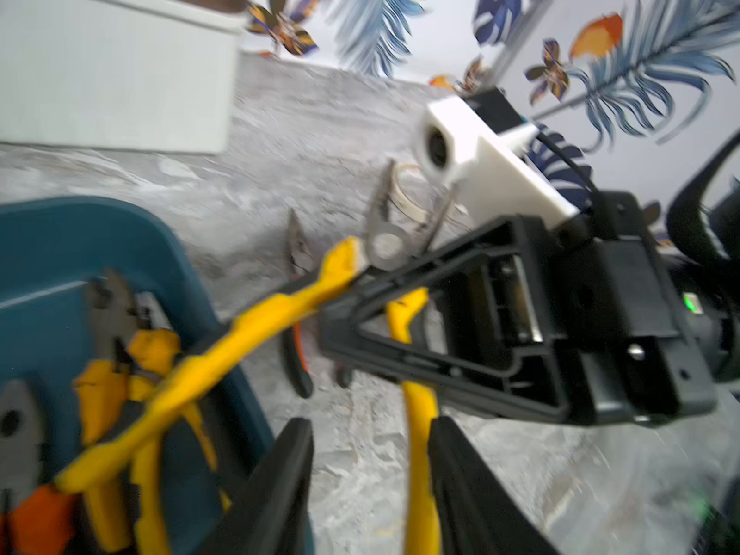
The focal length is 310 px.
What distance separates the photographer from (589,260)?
112 millimetres

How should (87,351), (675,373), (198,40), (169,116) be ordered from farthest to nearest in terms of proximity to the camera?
(169,116) → (198,40) → (87,351) → (675,373)

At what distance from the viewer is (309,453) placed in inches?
3.69

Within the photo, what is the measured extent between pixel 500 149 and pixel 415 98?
0.51m

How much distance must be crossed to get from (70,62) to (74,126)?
0.06 m

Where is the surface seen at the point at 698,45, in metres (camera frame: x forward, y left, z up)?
(0.466, -0.518, 0.342)

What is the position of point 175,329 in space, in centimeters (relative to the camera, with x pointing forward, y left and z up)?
(21.3, 13.2, -3.3)

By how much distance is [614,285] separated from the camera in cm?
10.4

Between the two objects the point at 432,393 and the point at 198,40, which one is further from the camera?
the point at 198,40

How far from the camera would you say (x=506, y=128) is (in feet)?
0.49

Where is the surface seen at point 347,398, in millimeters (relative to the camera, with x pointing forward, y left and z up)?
(246, 17, -88)

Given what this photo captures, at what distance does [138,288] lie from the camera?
0.729 feet

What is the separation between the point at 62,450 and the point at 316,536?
0.15 m

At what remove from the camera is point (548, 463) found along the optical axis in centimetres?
28.7

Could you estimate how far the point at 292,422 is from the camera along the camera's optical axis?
0.10m

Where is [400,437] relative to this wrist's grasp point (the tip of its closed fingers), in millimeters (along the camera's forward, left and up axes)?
(150, -23, -70)

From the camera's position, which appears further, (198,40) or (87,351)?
(198,40)

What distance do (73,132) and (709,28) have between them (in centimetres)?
82.7

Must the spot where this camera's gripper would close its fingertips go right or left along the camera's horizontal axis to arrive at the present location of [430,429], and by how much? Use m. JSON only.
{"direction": "right", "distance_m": 0.018}

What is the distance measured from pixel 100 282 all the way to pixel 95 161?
0.12 metres

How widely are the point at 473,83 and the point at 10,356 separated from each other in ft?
2.83

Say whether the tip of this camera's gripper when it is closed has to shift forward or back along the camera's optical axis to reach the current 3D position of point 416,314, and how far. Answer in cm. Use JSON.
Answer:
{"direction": "forward", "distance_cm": 2.8}

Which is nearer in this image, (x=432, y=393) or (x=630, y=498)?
(x=432, y=393)

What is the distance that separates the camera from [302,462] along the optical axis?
87 mm

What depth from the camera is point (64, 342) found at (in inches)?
7.68

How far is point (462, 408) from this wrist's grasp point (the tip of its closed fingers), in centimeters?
4.0

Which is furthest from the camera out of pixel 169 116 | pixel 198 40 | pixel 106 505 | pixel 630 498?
pixel 630 498
